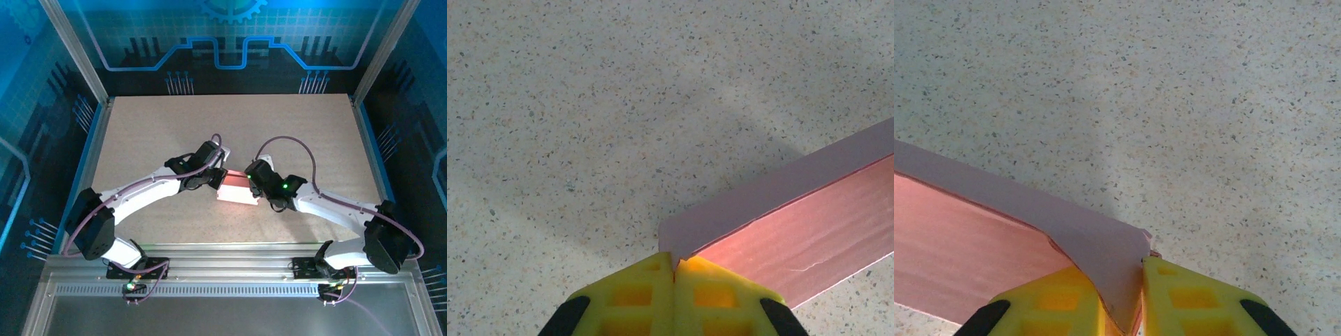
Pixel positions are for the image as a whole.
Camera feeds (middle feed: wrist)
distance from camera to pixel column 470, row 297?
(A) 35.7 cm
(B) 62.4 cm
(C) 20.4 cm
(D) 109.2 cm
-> (C)
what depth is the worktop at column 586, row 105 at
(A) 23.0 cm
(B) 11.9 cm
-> (A)
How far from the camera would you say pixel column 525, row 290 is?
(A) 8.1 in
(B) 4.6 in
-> (A)
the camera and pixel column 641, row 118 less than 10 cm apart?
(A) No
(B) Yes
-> (A)
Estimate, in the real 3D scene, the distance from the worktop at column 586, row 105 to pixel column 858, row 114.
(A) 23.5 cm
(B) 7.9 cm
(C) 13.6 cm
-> (A)
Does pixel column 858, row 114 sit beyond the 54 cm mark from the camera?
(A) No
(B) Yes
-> (A)
